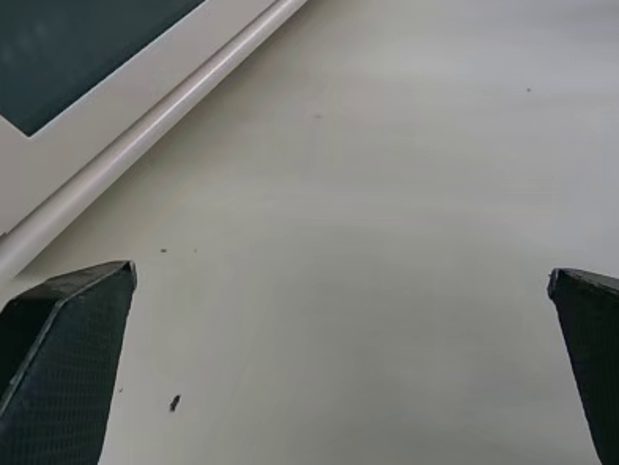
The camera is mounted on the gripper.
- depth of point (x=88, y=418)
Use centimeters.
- ~7.9 cm.
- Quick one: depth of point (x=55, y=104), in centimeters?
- ~16.5 cm.
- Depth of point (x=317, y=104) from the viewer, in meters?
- ~0.260 m.
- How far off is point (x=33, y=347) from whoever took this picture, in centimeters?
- ~6.7 cm.
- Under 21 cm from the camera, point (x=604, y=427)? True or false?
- True.
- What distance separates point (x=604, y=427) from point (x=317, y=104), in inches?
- ~7.7 in.
